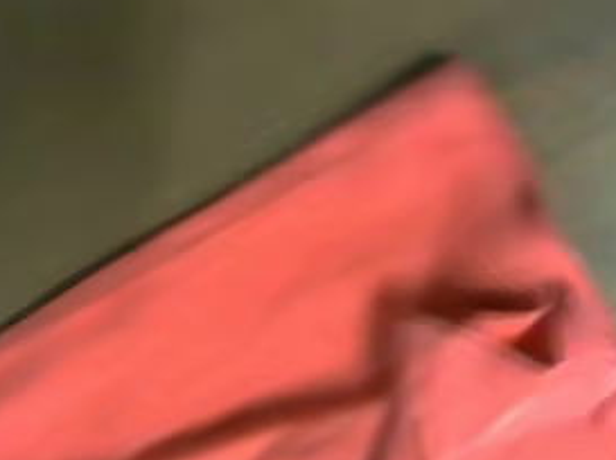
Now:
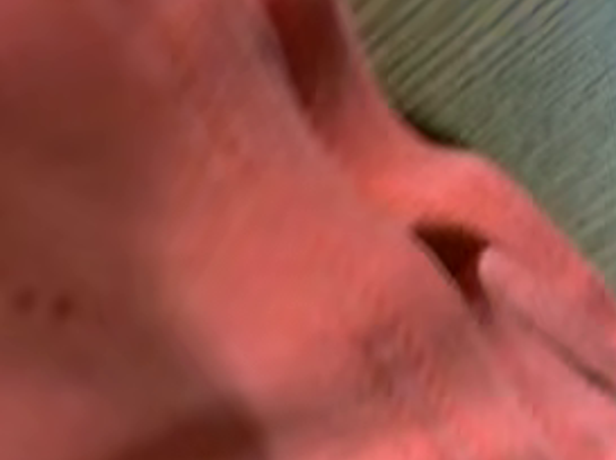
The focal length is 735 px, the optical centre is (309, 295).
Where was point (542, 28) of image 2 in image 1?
[608, 217]
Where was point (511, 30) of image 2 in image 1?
[597, 216]
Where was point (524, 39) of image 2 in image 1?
[601, 220]
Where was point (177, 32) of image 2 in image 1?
[479, 191]
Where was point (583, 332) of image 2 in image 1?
[609, 342]
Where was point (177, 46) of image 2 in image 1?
[478, 196]
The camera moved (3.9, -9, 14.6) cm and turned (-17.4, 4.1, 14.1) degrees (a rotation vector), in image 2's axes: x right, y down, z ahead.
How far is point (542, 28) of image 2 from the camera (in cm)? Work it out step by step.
Match in image 1: (608, 217)
Lens distortion: small
With the camera's turn undone = (608, 217) rotated by (17.4, -4.1, -14.1) degrees = (516, -89)
Shift in y = -89 - 28 = -117 px
Pixels from centre = -89 - 295 = -384 px
Depth = (focal length · move down - pixels from centre · move ahead) / shift = (735 · (-9) - (-384) · 14.6) / (-117) = (-6615 - (-5606.4)) / (-117) = -1008.6 / (-117) = 8.6 cm
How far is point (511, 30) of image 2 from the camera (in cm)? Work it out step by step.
Match in image 1: (597, 216)
Lens distortion: small
With the camera's turn undone = (597, 216) rotated by (17.4, -4.1, -14.1) degrees = (505, -87)
Shift in y = -87 - 30 = -117 px
Pixels from centre = -87 - 295 = -382 px
Depth = (focal length · move down - pixels from centre · move ahead) / shift = (735 · (-9) - (-382) · 14.6) / (-117) = (-6615 - (-5577.2)) / (-117) = -1037.8 / (-117) = 8.9 cm
